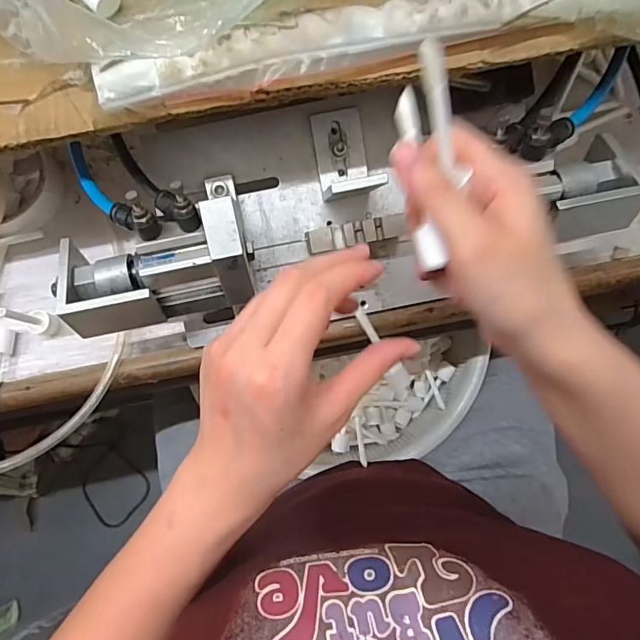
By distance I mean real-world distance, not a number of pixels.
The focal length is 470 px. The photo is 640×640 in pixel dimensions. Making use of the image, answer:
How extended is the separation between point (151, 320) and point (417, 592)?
22.3cm

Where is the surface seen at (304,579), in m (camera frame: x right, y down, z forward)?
(-0.008, 0.125, 0.227)

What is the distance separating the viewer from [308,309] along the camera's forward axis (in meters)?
0.205

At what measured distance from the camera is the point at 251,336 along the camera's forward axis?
209 millimetres

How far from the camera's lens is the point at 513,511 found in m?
0.490

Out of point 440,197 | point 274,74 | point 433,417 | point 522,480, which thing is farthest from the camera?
point 433,417

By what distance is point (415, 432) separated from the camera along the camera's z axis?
580mm

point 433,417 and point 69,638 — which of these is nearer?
point 69,638

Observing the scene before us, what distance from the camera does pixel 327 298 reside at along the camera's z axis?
20.6cm

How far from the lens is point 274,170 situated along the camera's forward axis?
1.141ft

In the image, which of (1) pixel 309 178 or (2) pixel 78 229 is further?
(2) pixel 78 229

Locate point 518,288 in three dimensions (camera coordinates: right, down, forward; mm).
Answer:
(86, -14, 215)

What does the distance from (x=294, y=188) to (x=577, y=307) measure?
0.207m

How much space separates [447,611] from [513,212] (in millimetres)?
178

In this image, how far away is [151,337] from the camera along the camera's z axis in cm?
38.3

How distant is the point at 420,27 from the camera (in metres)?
0.256

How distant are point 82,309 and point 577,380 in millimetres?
282

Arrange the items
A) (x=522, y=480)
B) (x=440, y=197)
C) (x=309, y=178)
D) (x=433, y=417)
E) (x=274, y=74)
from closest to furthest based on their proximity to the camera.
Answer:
(x=440, y=197) < (x=274, y=74) < (x=309, y=178) < (x=522, y=480) < (x=433, y=417)

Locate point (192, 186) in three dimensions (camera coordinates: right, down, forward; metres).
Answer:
(-0.095, -0.098, 0.340)

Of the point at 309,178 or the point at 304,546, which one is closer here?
the point at 304,546

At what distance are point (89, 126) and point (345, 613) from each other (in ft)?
0.934

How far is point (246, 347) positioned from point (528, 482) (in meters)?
0.404

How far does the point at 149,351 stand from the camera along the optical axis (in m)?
0.373
